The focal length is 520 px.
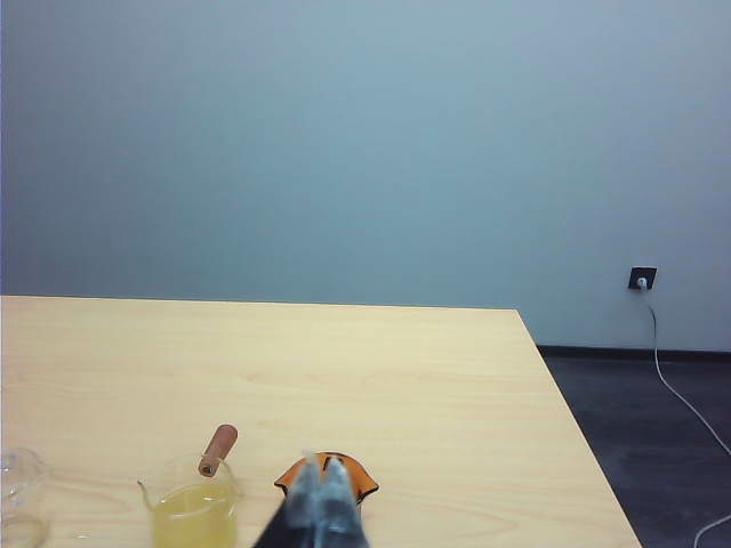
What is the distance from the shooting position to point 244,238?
1.883 metres

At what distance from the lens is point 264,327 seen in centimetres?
69.9

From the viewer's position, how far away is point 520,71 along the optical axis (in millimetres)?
1715

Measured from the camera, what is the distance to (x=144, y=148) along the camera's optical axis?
175.1cm

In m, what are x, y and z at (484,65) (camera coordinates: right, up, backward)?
(0.368, 0.676, -1.704)

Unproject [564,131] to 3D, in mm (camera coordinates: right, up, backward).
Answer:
(664, 484, -1797)

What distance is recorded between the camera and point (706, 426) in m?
1.764

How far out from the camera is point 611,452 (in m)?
1.633

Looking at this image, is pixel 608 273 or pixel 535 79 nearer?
pixel 535 79

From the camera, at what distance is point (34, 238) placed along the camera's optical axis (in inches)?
73.32

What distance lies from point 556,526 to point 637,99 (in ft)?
5.685

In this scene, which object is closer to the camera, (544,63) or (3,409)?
(3,409)

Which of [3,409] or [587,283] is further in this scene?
[587,283]

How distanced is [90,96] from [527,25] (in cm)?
141.9

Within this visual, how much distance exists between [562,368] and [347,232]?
101.3 cm

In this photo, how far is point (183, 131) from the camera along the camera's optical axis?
1.734 meters

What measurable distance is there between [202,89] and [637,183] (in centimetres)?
153.7

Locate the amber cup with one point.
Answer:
(356, 475)
